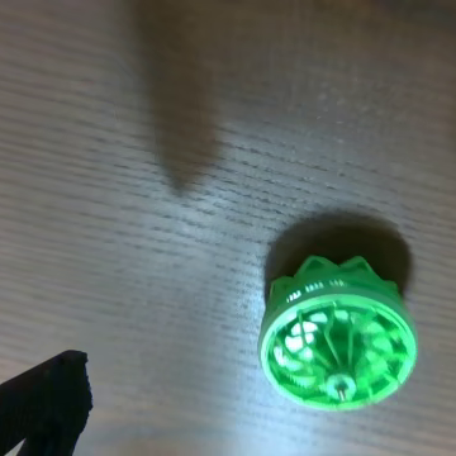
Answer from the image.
The left/right displacement of the green round toy relative to the tool tip is 1.9 centimetres right.
Along the gripper's pointing direction, the green round toy lies ahead of the fingertips by 2.8 centimetres.
